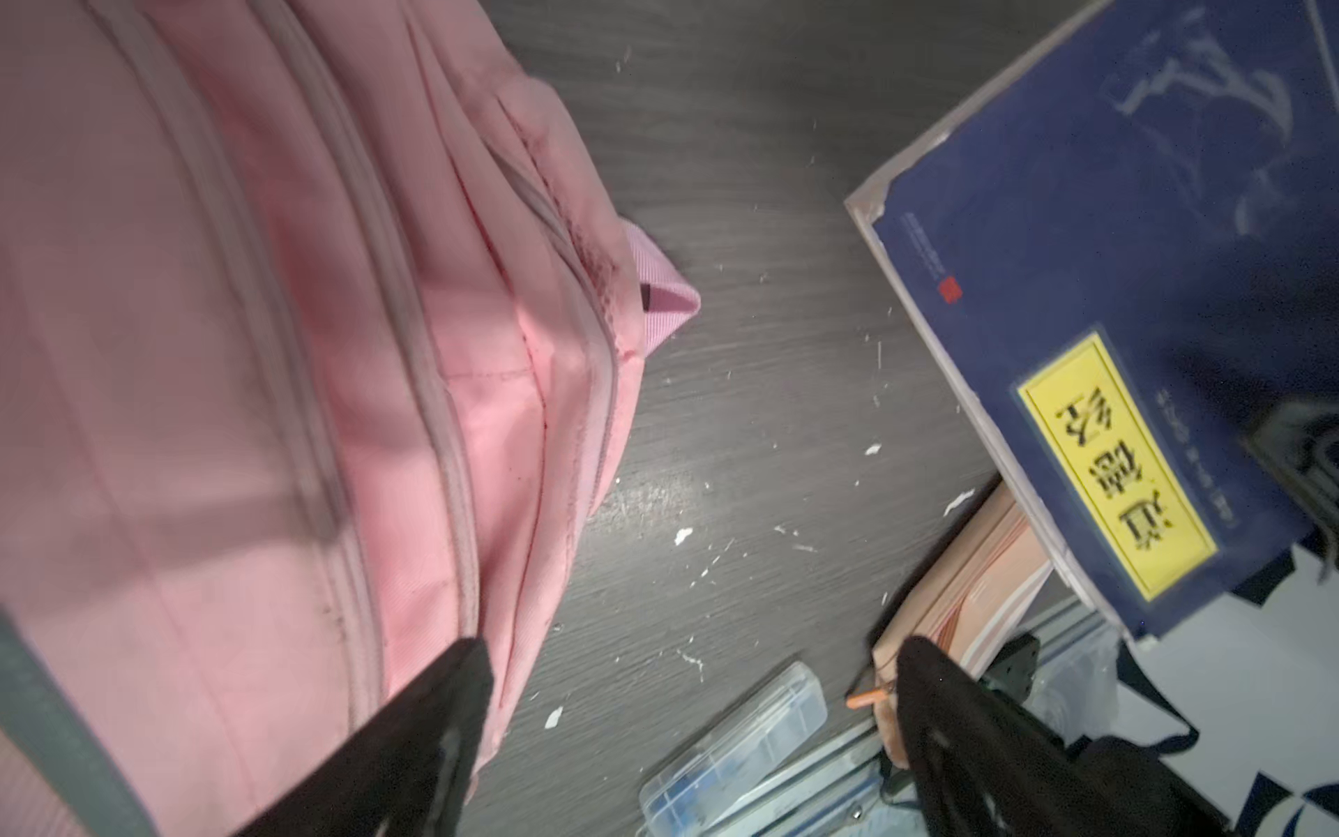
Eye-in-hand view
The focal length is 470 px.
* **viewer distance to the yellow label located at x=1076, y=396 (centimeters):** 14.7
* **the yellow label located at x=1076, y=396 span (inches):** 3.3
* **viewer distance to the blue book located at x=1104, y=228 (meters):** 0.134
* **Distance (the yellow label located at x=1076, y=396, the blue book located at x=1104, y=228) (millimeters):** 47
